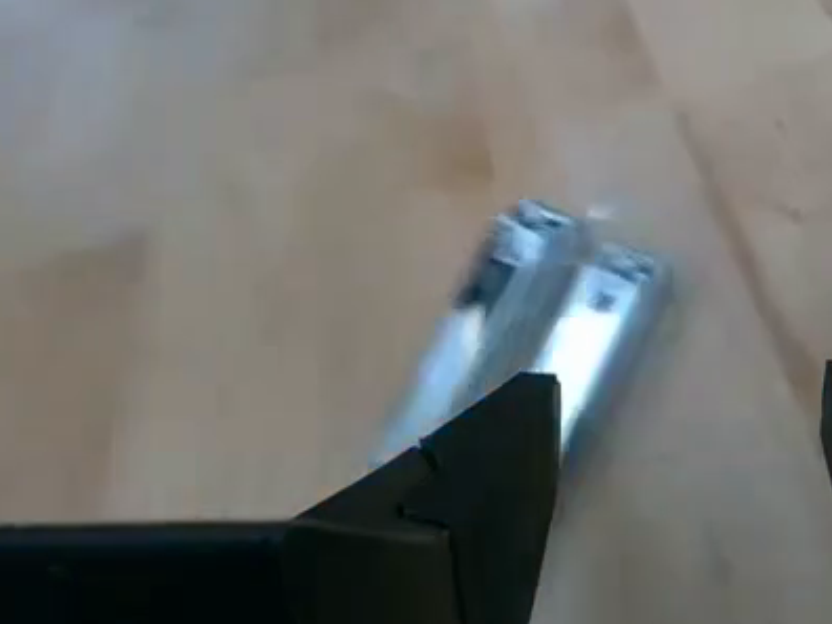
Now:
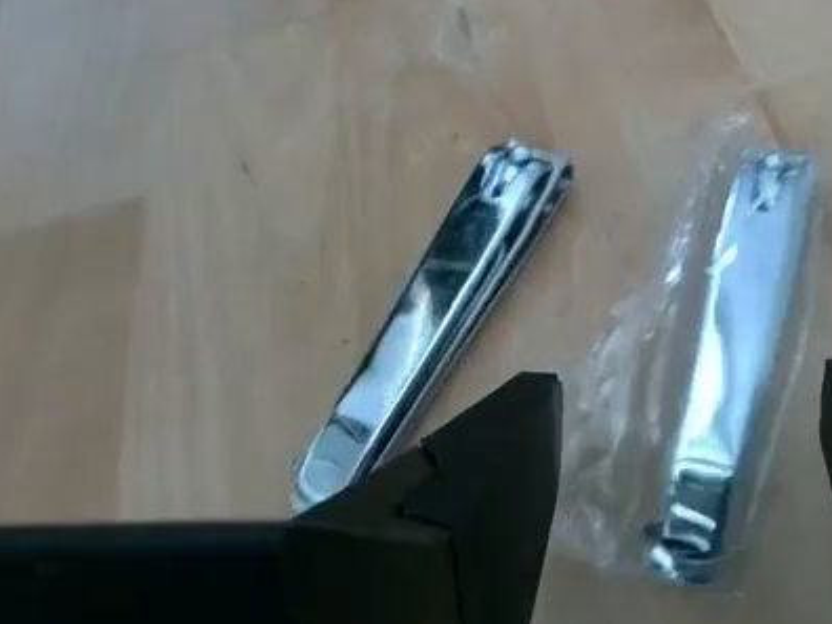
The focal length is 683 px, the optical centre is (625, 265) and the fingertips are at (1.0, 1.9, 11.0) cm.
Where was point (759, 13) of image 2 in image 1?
[684, 36]
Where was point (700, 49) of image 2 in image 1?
[628, 74]
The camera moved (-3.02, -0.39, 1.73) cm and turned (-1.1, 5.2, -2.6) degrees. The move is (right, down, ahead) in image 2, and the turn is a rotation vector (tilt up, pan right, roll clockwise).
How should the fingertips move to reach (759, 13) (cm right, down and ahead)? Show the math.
Match in image 1: (684, 36)
Lens distortion: small
Without the rotation = (684, 36) rotated by (1.1, -5.2, 2.6) degrees = (633, 24)
Parallax in x = 633 - 759 = -126 px
Pixels from centre = 633 - 625 = 8 px
Depth = (focal length · move right - pixels from centre · move ahead) / parallax = (683 · (-3.02) - 8 · 1.73) / (-126) = (-2062.66 - 13.84) / (-126) = -2076.5 / (-126) = 16.5 cm
Right of the camera = (x - centre x) · depth / focal length = (759 - 625) · 16.5 / 683 = 3.2 cm
Down from the camera = (y - centre y) · depth / focal length = (13 - 265) · 16.5 / 683 = -6.1 cm
Offset = (right, down, depth) - fingertips = (3.2, -6.1, 16.5) - (1.0, 1.9, 11.0) = (2.2, -8.0, 5.5) cm
Between the fingers? no
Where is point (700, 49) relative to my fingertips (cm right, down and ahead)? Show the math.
Match in image 1: (628, 74)
Lens distortion: small
Without the rotation = (628, 74) rotated by (1.1, -5.2, 2.6) degrees = (575, 58)
Parallax in x = 575 - 700 = -125 px
Pixels from centre = 575 - 625 = -50 px
Depth = (focal length · move right - pixels from centre · move ahead) / parallax = (683 · (-3.02) - (-50) · 1.73) / (-125) = (-2062.66 - (-86.5)) / (-125) = -1976.16 / (-125) = 15.8 cm
Right of the camera = (x - centre x) · depth / focal length = (700 - 625) · 15.8 / 683 = 1.7 cm
Down from the camera = (y - centre y) · depth / focal length = (49 - 265) · 15.8 / 683 = -5.0 cm
Offset = (right, down, depth) - fingertips = (1.7, -5.0, 15.8) - (1.0, 1.9, 11.0) = (0.7, -6.9, 4.8) cm
Between the fingers? no
